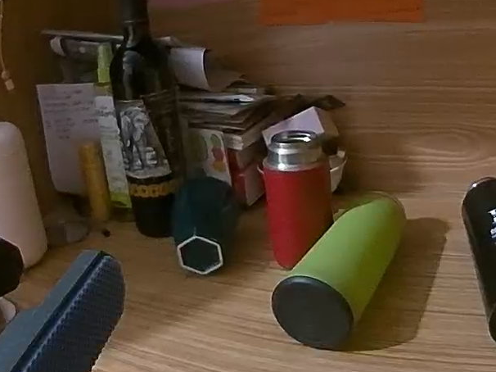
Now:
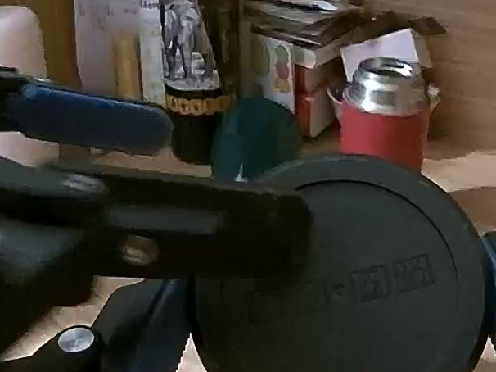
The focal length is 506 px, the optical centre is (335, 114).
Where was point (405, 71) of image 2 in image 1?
[307, 138]
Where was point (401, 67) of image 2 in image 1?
[303, 136]
